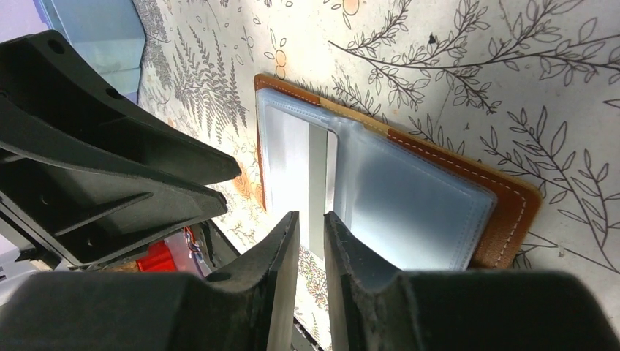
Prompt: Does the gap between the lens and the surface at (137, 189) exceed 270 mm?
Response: no

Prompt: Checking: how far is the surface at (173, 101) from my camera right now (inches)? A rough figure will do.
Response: Estimated at 14 in.

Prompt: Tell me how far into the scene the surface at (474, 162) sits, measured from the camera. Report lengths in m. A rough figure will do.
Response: Around 0.11 m.

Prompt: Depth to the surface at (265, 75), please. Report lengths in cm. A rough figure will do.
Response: It's roughly 19 cm from the lens.

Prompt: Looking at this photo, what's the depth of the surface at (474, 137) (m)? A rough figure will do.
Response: Approximately 0.11 m.

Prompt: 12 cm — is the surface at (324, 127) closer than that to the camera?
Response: no

